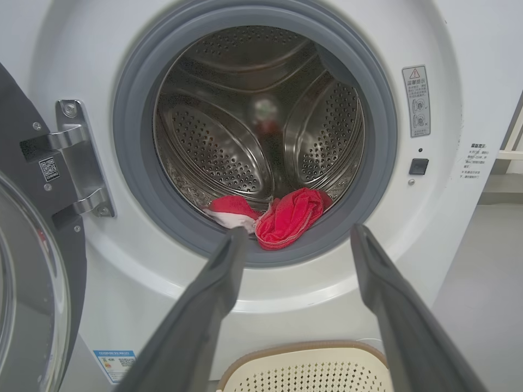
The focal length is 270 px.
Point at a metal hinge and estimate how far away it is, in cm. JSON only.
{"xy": [70, 140], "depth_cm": 25.4}
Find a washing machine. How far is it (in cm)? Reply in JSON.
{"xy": [142, 108], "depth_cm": 26.9}
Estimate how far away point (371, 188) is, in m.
0.34
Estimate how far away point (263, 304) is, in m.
0.41
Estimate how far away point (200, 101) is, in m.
0.60
